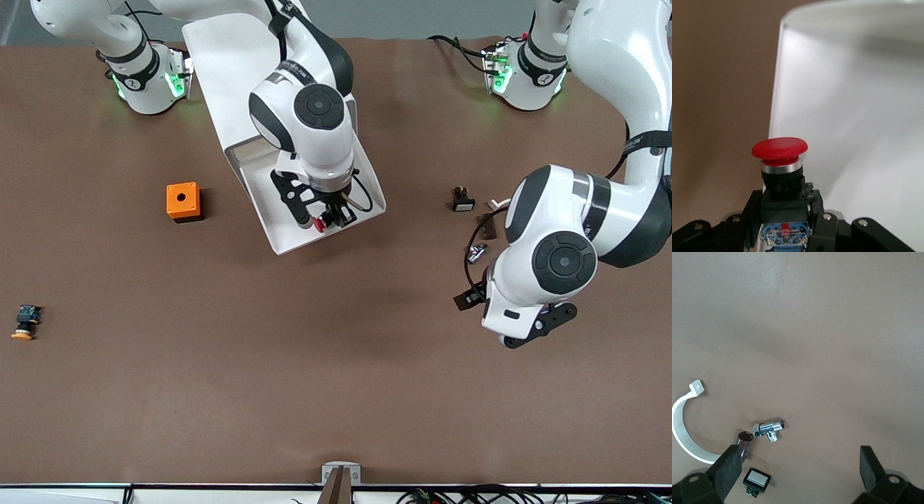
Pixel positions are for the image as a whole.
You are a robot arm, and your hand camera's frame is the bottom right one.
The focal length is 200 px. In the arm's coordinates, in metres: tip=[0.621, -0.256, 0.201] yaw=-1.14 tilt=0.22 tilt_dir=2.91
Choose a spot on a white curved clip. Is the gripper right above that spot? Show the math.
White curved clip: at (683, 427)
Spot straight below the gripper: (823, 384)
Error right in the picture ≈ -0.304 m
Error up in the picture ≈ -0.106 m
Picture right, in the arm's axes = (cos(yaw), sin(yaw)) = (cos(-1.14), sin(-1.14)) = (0.418, -0.909)
Picture up, in the arm's axes = (-sin(yaw), cos(yaw)) = (0.909, 0.418)
Move = error right × picture right + error up × picture up = -0.304 × (0.418, -0.909) + (-0.106) × (0.909, 0.418) = (-0.223, 0.232) m
Target = tip + move = (0.621, -0.256) + (-0.223, 0.232) = (0.398, -0.024) m
Distance to move = √((-0.223)² + 0.232²) = 0.322 m
Lined up (within 0.02 m)? 0.322 ≥ 0.02, so no
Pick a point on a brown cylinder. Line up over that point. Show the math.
Brown cylinder: at (744, 438)
Spot straight below the gripper: (823, 384)
Error right in the picture ≈ -0.155 m
Error up in the picture ≈ -0.110 m
Picture right, in the arm's axes = (cos(yaw), sin(yaw)) = (cos(-1.14), sin(-1.14)) = (0.418, -0.909)
Picture up, in the arm's axes = (-sin(yaw), cos(yaw)) = (0.909, 0.418)
Move = error right × picture right + error up × picture up = -0.155 × (0.418, -0.909) + (-0.110) × (0.909, 0.418) = (-0.165, 0.095) m
Target = tip + move = (0.621, -0.256) + (-0.165, 0.095) = (0.456, -0.161) m
Distance to move = √((-0.165)² + 0.095²) = 0.190 m
Lined up before moving (within 0.02 m)? 0.190 ≥ 0.02, so no
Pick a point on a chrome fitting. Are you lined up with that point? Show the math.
Chrome fitting: at (770, 428)
Spot straight below the gripper: (823, 384)
Error right in the picture ≈ -0.101 m
Error up in the picture ≈ -0.085 m
Picture right, in the arm's axes = (cos(yaw), sin(yaw)) = (cos(-1.14), sin(-1.14)) = (0.418, -0.909)
Picture up, in the arm's axes = (-sin(yaw), cos(yaw)) = (0.909, 0.418)
Move = error right × picture right + error up × picture up = -0.101 × (0.418, -0.909) + (-0.085) × (0.909, 0.418) = (-0.119, 0.056) m
Target = tip + move = (0.621, -0.256) + (-0.119, 0.056) = (0.502, -0.200) m
Distance to move = √((-0.119)² + 0.056²) = 0.132 m
Lined up (within 0.02 m)? 0.132 ≥ 0.02, so no
